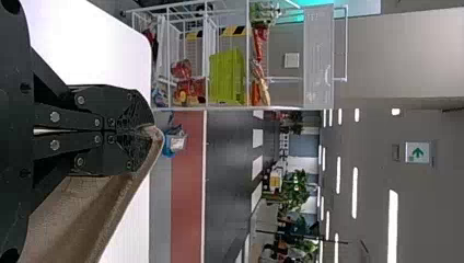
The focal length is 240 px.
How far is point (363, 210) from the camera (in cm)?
518.5
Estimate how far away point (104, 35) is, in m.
0.525
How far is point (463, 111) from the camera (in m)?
2.167
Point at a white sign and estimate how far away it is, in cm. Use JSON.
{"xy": [418, 149], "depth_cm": 260.1}
